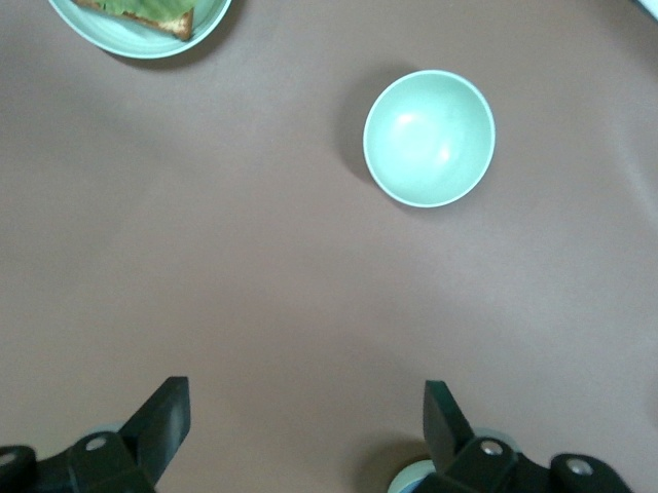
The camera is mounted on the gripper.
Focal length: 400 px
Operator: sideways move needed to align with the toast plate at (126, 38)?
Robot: Left 20.5 cm.
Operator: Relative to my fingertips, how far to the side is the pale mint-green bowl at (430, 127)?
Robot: Right 11.8 cm.
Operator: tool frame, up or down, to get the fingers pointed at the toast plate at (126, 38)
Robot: Up.
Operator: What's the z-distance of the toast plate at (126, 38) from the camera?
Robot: 41.2 cm.
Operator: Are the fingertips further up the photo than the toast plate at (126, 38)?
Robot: No.
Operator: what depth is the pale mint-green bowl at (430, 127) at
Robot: 44.1 cm.
